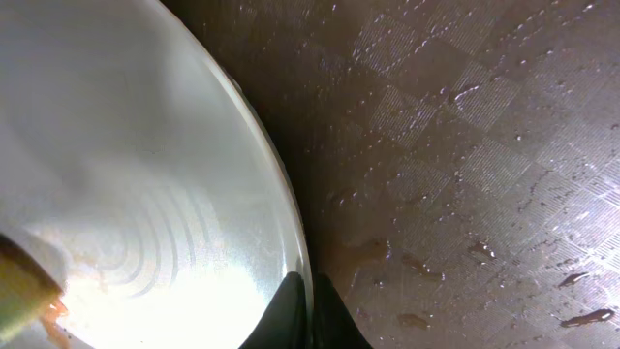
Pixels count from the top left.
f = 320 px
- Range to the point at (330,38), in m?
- Around 0.079 meters
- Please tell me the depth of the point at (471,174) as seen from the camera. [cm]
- Around 8.0 centimeters
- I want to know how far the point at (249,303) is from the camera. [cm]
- Around 10.9 centimeters
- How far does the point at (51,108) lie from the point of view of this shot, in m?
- Around 0.104 meters
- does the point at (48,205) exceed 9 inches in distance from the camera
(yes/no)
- No
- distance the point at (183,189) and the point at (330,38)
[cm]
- Around 6.4 centimeters
